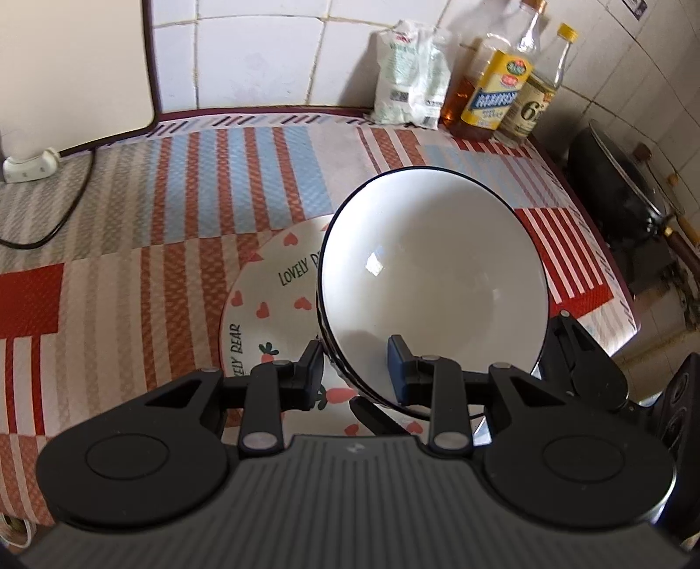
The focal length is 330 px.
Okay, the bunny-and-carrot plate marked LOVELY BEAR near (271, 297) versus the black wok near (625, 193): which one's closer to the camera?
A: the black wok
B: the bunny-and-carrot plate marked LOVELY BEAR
B

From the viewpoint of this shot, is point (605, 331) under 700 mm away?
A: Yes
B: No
A

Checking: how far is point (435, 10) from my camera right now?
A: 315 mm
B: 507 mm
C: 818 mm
A

